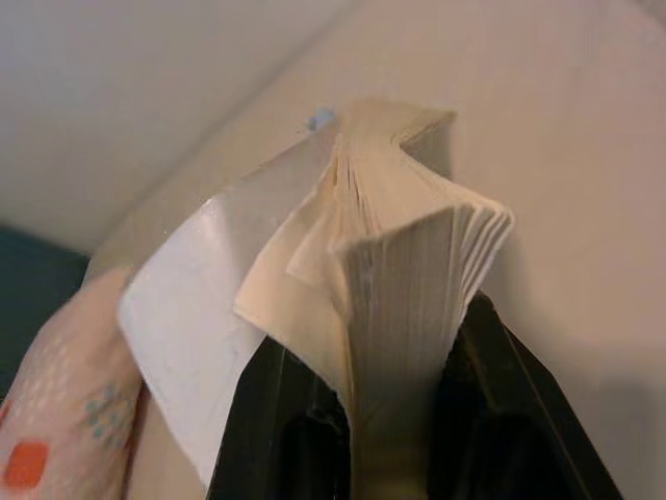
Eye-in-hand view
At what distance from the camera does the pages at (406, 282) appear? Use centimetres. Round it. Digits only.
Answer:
6
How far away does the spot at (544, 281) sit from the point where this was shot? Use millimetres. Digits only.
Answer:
323
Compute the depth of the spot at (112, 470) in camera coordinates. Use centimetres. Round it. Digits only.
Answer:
55
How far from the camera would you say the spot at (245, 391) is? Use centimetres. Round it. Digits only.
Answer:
6
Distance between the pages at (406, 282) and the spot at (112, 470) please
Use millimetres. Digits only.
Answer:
638
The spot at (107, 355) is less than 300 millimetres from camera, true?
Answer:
no
